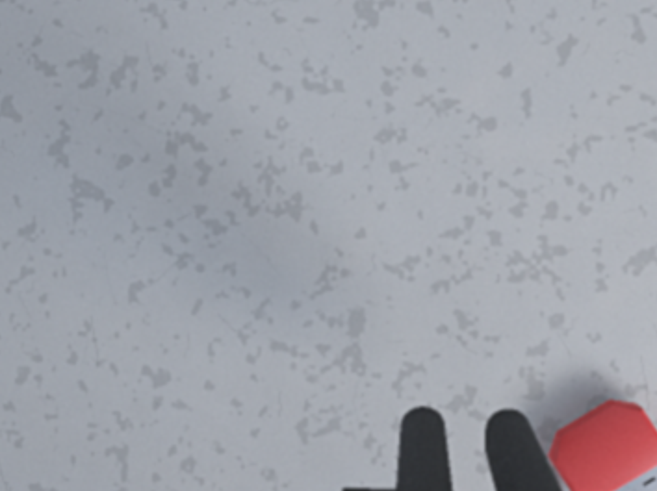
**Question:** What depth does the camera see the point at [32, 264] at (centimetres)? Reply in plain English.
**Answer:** The point at [32, 264] appears at a camera distance of 22.3 cm.

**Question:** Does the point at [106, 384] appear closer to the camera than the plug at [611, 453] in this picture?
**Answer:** No.

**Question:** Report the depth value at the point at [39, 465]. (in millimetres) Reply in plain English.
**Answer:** The camera sees the point at [39, 465] at a depth of 220 mm.

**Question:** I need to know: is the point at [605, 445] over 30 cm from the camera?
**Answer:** No.

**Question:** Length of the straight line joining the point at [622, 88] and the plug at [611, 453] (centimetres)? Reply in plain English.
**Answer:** In the real scene, the point at [622, 88] and the plug at [611, 453] are separated by 13.1 cm, point to point.

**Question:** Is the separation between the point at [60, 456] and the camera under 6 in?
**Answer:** No.

